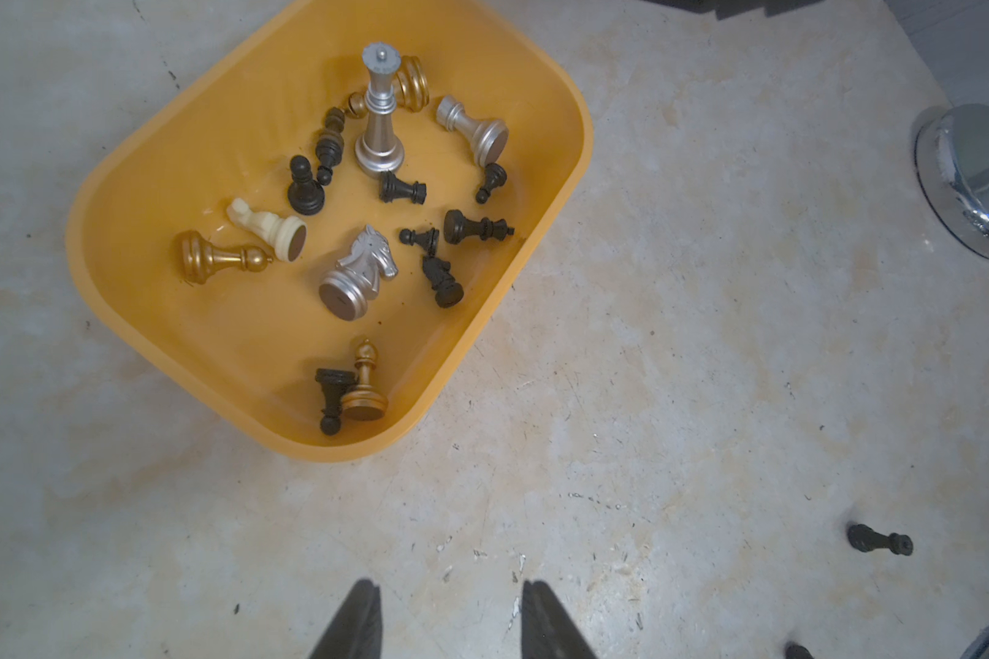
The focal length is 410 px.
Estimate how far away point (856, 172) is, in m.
0.375
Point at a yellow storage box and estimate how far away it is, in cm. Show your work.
Position in the image: (194, 336)
Opposite edges: (183, 388), (486, 6)
Span in the image = sqrt((486 - 183)**2 + (388 - 6)**2) = 488 px
Actual span ~ 24.3 cm
Depth = focal length * actual span / span in the image = 410 * 24.3 / 488 = 20.4 cm
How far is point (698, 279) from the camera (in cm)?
30.5
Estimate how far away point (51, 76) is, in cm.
23.6
